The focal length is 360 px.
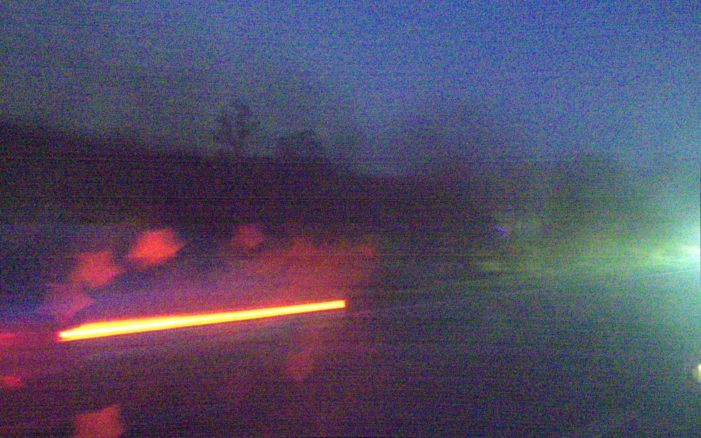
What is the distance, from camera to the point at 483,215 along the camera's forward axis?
1595 centimetres

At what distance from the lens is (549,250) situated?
1559cm

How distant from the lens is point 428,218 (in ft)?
46.0

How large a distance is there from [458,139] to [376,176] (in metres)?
4.03

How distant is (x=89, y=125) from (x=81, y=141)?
51 cm

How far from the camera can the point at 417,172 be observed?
15408 mm

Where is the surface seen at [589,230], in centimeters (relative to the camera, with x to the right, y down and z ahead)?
(1257, 44, 1912)

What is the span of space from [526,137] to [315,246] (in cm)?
1102

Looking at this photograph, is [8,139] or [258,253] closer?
[258,253]

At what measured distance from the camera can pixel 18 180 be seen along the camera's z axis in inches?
326

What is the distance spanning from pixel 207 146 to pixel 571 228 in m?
17.5

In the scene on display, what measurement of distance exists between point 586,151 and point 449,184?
9130mm

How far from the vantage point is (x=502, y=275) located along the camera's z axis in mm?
10307

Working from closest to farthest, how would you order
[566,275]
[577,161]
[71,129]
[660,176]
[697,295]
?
[697,295], [71,129], [566,275], [577,161], [660,176]

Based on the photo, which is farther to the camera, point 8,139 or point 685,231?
point 685,231

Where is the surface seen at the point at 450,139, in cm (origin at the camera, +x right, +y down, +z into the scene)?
(400, -324, 1476)

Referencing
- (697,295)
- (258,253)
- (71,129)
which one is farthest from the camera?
(71,129)

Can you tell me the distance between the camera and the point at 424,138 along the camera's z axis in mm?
14173

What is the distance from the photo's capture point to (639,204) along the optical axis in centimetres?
2235

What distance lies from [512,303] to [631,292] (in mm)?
3572

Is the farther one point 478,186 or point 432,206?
point 478,186

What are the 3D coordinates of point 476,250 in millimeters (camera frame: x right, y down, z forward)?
(4553, 1006, 13241)

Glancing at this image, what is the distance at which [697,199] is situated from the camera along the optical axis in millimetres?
26435
